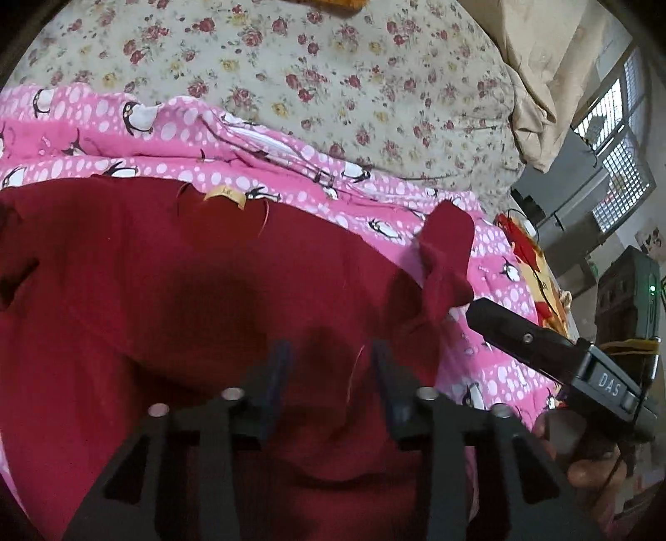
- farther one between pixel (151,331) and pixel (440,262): pixel (440,262)
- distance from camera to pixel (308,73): 291 mm
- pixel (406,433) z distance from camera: 67 mm
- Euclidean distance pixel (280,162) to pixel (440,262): 233 mm
